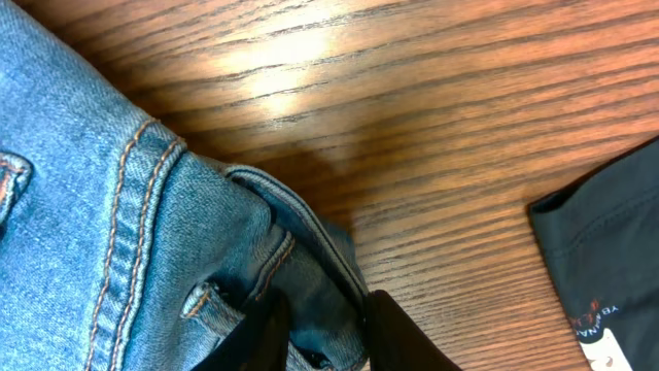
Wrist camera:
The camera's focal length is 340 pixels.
From the camera's point of view, is pixel (379, 128) more than 8 centimetres away? Reply YES or NO. Answer: YES
how far away is pixel (425, 65) from the camera in this shot
Answer in cm. Number only. Answer: 11
Is pixel (426, 105) more remote from the camera than pixel (101, 113)? Reply YES or NO. Answer: YES
Could you estimate how far pixel (315, 98) is from the camera, in cm? Number only. Answer: 12
Find the real distance, not the image one, between pixel (425, 65) and pixel (315, 98). Answer in cm. Number only. Answer: 4
Is the gap between the camera and pixel (219, 76) smaller than 20 centimetres? Reply YES or NO. Answer: YES
Depth reading at pixel (334, 218), in cm? Number only. Answer: 13
